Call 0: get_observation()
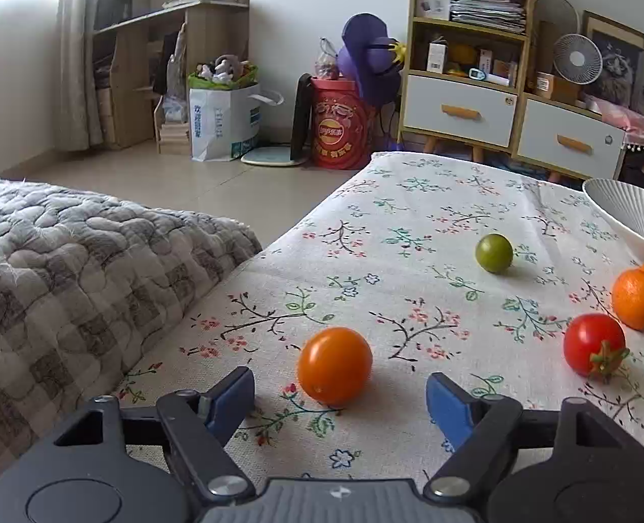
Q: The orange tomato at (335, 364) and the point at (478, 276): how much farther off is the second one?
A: About 0.097 metres.
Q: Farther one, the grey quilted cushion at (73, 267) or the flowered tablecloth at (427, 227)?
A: Looks like the flowered tablecloth.
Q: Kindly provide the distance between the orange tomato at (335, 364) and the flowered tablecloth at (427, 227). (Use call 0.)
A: The distance is about 0.188 metres.
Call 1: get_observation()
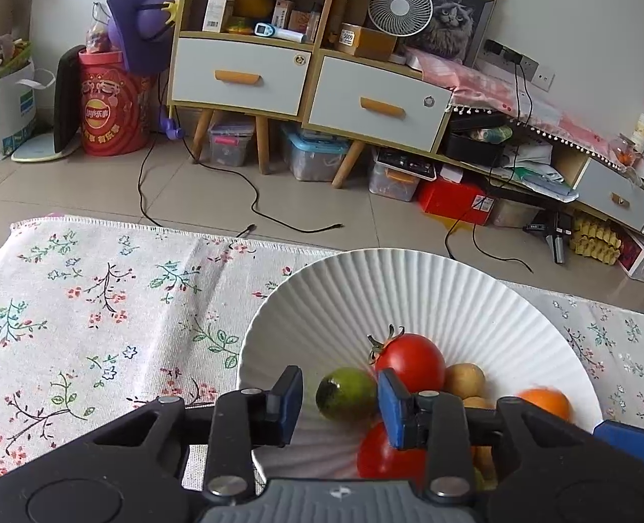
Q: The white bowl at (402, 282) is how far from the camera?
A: 0.246 metres from the camera.
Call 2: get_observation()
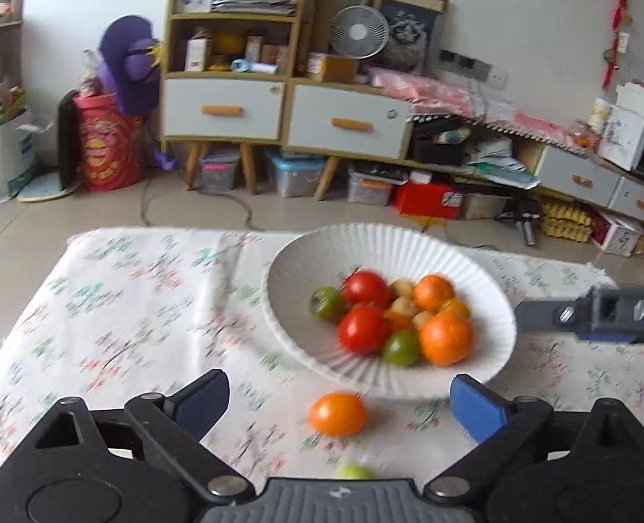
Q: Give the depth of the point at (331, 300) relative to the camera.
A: The camera is 0.286 metres from the point at (331, 300).
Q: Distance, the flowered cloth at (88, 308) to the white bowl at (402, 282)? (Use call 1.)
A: Around 0.211 metres, point to point.
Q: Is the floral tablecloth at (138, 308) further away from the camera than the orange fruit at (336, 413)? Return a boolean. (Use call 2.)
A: True
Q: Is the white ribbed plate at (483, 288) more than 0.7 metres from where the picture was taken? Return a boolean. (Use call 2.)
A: False
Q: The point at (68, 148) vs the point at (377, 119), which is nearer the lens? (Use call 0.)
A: It looks like the point at (377, 119) is nearer.
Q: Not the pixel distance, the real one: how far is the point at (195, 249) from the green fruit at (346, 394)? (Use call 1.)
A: roughly 0.171 metres
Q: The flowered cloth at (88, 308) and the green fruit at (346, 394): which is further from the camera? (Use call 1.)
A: My answer is the flowered cloth.
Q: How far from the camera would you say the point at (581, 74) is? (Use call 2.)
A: Its depth is about 1.231 metres.
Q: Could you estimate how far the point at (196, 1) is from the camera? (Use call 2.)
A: The point at (196, 1) sits about 0.873 metres away.
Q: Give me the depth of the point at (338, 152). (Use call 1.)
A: The point at (338, 152) sits about 1.096 metres away.
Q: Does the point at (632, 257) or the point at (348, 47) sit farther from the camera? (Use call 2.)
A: The point at (632, 257) is farther.
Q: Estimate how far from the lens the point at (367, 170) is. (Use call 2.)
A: It's 1.240 metres away.
